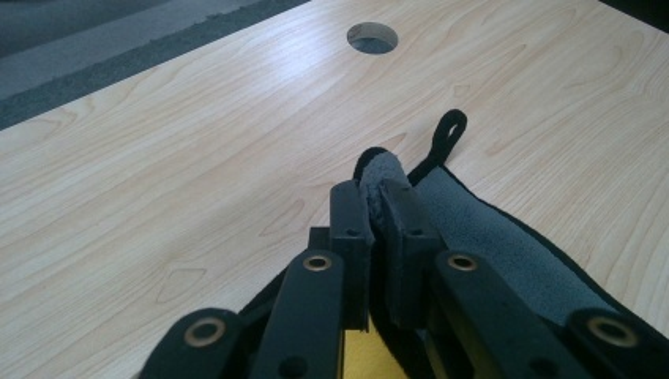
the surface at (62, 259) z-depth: 0.20 metres
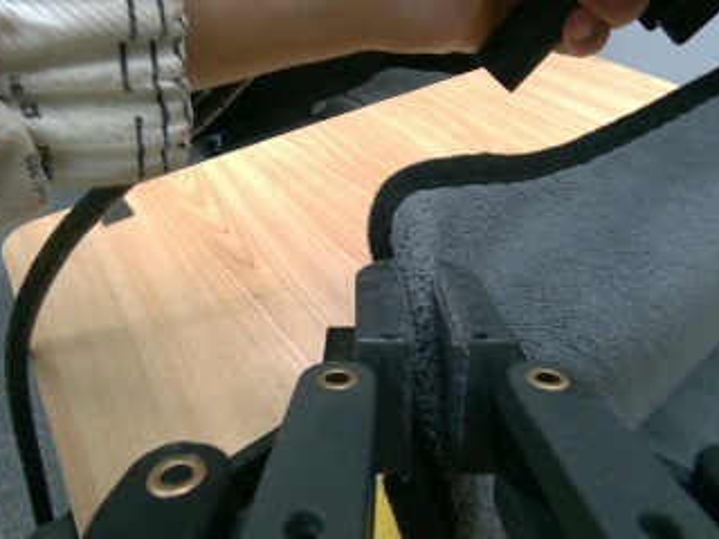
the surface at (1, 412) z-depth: 0.93 metres
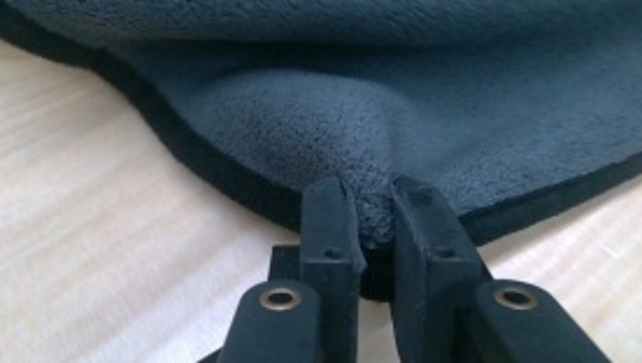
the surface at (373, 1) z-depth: 0.14 metres
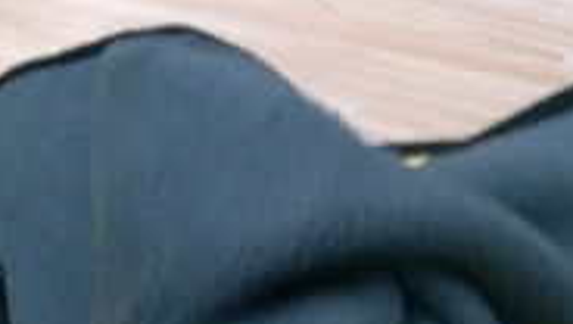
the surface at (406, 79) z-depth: 0.26 metres
